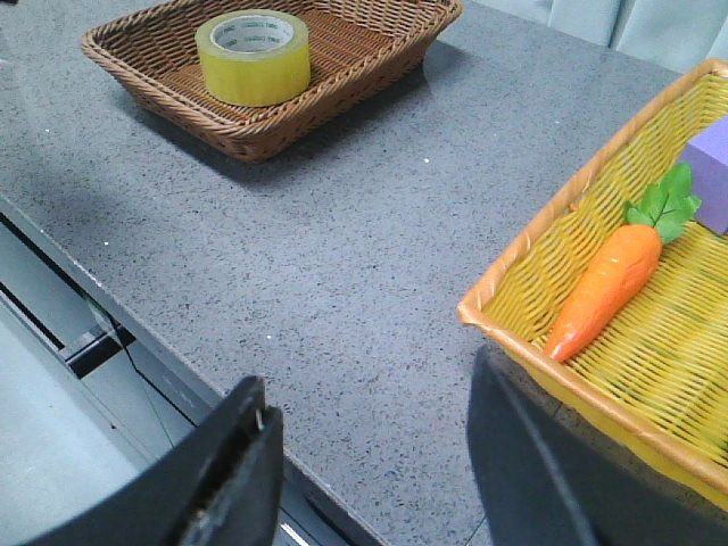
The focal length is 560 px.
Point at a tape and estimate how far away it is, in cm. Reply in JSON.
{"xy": [248, 73], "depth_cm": 53.0}
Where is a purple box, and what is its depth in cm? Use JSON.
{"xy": [706, 150], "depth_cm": 42.4}
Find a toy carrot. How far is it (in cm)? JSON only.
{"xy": [622, 266], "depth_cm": 38.7}
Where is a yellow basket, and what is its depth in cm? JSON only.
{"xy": [648, 383], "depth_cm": 36.2}
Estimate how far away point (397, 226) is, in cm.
46.8
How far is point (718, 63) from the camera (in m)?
0.498
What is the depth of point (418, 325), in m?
0.399
